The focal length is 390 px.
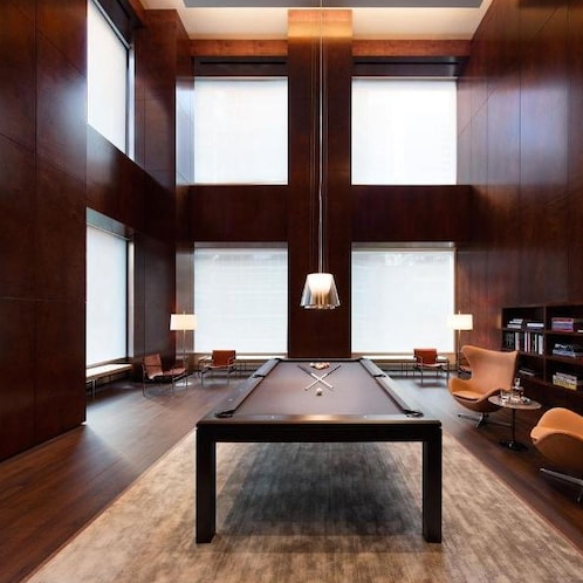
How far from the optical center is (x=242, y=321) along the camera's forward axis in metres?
8.86

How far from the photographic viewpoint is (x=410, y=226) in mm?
8144

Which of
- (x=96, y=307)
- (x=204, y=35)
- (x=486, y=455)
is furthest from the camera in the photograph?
(x=204, y=35)

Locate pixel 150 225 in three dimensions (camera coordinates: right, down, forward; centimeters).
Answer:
(-266, -125, 772)

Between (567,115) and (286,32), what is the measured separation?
592 centimetres

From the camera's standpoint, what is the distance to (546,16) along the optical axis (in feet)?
17.1

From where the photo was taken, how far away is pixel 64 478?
339cm

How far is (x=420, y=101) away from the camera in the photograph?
8.72 metres

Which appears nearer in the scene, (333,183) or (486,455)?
(486,455)

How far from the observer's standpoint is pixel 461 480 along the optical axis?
3112 mm

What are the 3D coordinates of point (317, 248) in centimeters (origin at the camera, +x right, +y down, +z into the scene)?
(54, -82, 759)

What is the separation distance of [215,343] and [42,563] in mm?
6637

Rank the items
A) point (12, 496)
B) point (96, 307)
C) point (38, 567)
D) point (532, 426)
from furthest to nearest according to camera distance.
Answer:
point (96, 307) → point (532, 426) → point (12, 496) → point (38, 567)

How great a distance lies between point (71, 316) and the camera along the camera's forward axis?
4.83 m

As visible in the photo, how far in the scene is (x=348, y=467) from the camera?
11.3 ft

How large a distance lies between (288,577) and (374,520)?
776 millimetres

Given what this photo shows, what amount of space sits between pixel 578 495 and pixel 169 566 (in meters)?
2.82

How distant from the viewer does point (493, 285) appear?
6.71 metres

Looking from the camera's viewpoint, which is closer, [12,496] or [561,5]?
[12,496]

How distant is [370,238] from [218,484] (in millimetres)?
6109

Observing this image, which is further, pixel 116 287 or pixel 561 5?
pixel 116 287

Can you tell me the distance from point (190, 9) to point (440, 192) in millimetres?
6010

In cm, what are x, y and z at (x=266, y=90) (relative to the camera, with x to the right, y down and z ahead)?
(-52, -446, 889)
